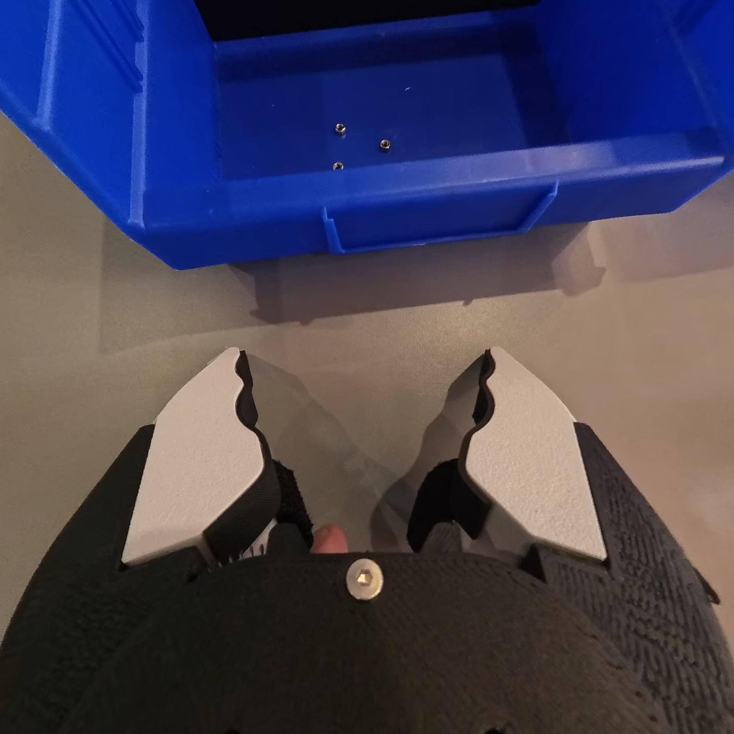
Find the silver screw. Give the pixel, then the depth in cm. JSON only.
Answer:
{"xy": [364, 582], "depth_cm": 5.2}

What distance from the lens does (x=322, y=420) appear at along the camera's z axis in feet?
0.443

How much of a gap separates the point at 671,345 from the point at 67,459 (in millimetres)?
272

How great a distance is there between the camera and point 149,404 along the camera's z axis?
0.136m

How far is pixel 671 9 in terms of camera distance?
0.109 meters

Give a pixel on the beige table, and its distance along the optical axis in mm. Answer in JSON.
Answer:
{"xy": [79, 317], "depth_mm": 145}

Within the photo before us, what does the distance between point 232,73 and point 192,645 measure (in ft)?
0.804

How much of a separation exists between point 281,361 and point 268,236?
0.177 ft

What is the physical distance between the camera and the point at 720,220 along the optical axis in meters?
0.154

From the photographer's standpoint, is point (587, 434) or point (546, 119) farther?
point (546, 119)

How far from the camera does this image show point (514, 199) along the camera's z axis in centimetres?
10.6

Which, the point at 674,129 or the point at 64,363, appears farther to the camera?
the point at 64,363

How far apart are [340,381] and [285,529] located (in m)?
0.083

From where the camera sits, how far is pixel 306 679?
4.0cm

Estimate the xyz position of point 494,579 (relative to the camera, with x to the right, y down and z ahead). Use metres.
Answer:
(0.020, 0.034, 0.049)

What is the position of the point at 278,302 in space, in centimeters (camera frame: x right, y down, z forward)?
(-4.2, -3.1, 14.7)

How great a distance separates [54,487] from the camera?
0.422 feet

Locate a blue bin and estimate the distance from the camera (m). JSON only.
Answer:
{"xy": [437, 171], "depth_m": 0.101}

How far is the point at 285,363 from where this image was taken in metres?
0.140

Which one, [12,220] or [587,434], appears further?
[12,220]
